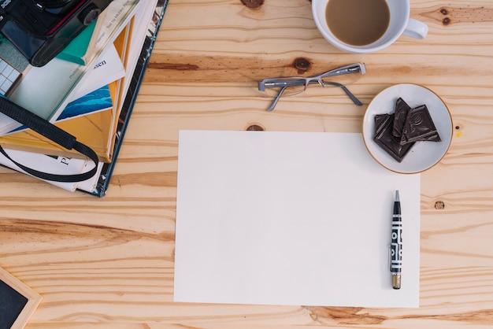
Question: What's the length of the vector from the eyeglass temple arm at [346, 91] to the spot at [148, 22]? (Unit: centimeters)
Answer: 26

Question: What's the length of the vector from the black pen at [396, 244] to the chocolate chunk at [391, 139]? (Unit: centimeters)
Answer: 13

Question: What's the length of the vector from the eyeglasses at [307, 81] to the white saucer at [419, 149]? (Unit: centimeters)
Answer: 16

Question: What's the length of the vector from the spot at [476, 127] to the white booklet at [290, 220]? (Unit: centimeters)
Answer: 26

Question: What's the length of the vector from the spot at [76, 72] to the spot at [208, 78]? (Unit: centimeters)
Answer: 17

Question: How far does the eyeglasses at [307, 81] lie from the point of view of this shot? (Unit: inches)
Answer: 33

